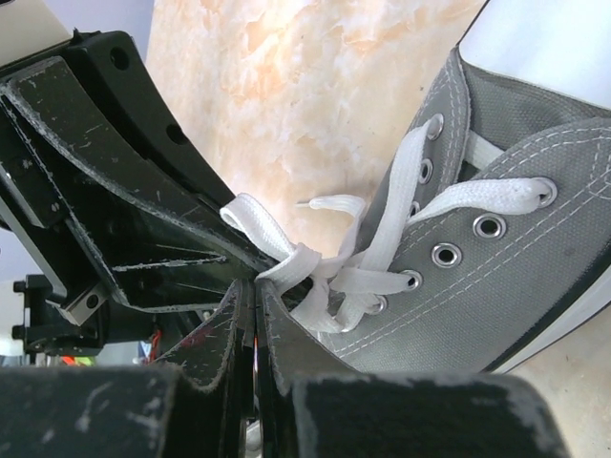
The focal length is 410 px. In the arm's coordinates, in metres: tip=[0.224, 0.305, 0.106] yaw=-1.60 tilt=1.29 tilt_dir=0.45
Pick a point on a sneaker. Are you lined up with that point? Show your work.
Sneaker: at (511, 231)
Going straight down, the gripper lands at: (422, 290)
Offset right in the picture ≈ 0.065 m
Offset up in the picture ≈ 0.018 m
Picture right, in the arm's axes = (cos(yaw), sin(yaw)) = (cos(-1.60), sin(-1.60)) = (-0.029, -1.000)
Picture up, in the arm's axes = (-sin(yaw), cos(yaw)) = (1.000, -0.029)
Move = offset right * picture right + offset up * picture up = 0.065 * (-0.029, -1.000) + 0.018 * (1.000, -0.029) = (0.016, -0.066) m
Goal = tip + move = (0.224, 0.305) + (0.016, -0.066) = (0.240, 0.239) m
Length of the move = sqrt(0.016^2 + (-0.066)^2) = 0.068 m
Lined up (within 0.02 m)? 0.068 >= 0.02, so no
